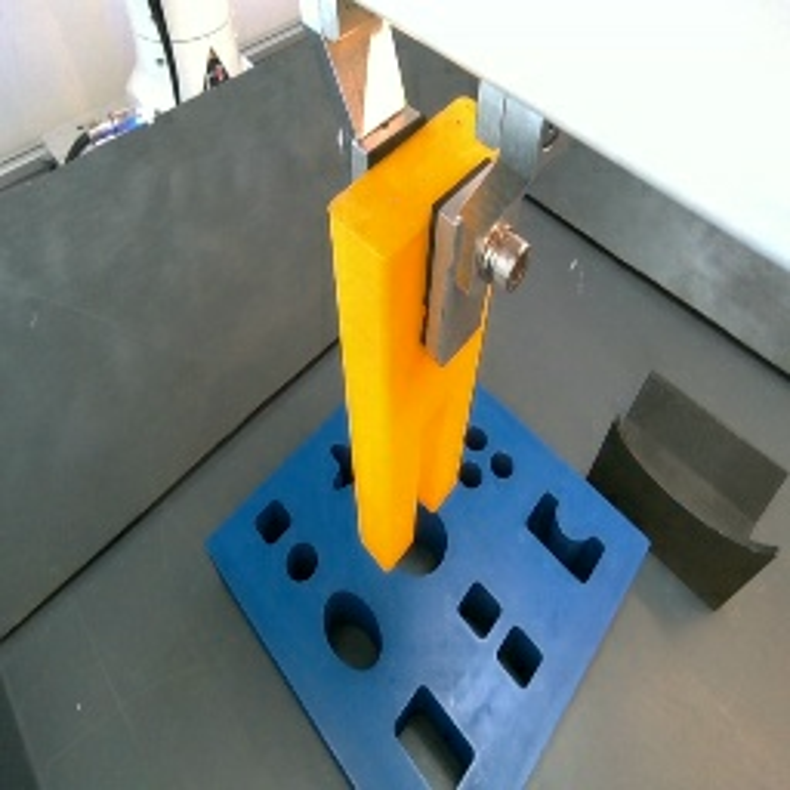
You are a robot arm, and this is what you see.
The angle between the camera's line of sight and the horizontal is 50 deg.
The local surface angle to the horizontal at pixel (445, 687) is 1 deg.
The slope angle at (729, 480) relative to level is 59 deg.
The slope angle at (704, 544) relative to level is 89 deg.
